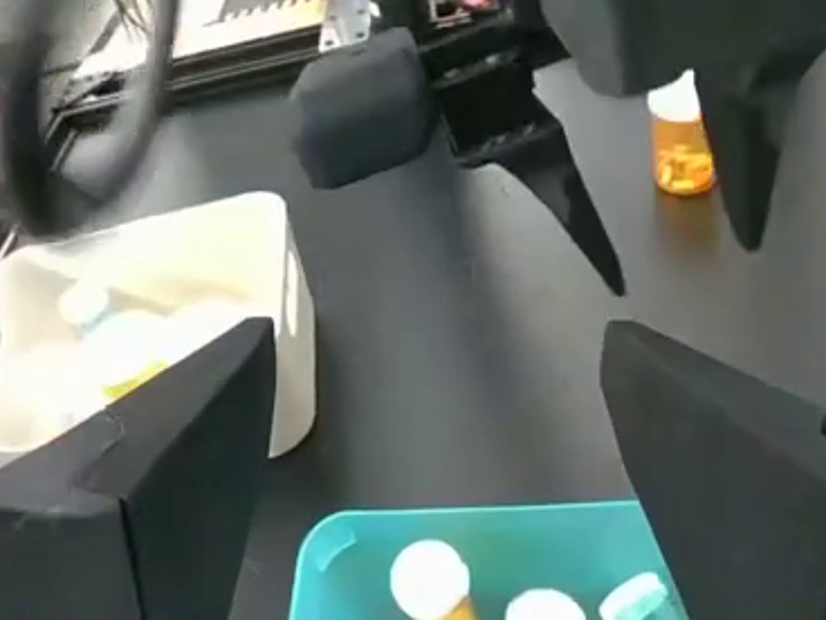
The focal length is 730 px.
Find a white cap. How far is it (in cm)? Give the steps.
Position in the image: (427, 571)
Endpoints: (391, 579), (467, 579)
Size in the image = 467 - 391 = 76 px
Physical size ~ 2.9 cm
Depth = focal length * physical size / size in the image = 730 * 2.9 / 76 = 27.9 cm
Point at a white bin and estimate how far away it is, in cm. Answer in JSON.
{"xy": [187, 257], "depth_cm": 46.2}
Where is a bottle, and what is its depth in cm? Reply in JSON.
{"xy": [676, 126], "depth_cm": 43.7}
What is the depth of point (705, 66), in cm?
13.6
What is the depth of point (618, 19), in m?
0.133
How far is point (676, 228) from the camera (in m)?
0.454
